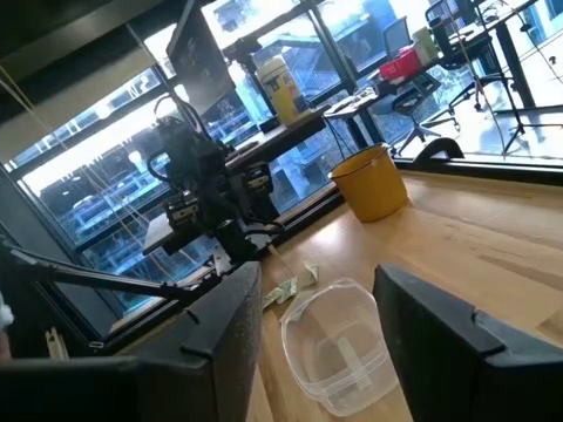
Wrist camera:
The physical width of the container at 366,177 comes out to 9 cm.
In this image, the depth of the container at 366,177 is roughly 60 cm.
